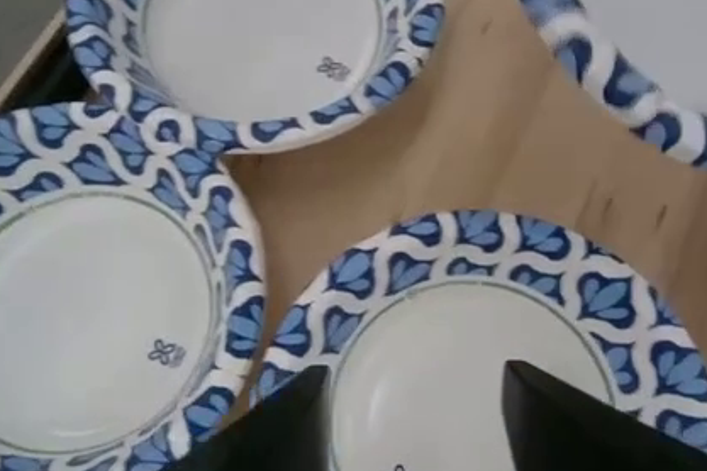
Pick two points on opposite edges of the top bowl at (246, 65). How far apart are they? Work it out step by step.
Real size: about 15.6 cm
Edges: (82, 66), (421, 66)
Apparent size = 421 - 82 = 339 px
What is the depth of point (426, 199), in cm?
28.4
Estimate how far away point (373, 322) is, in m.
0.260
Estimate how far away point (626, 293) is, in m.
0.231
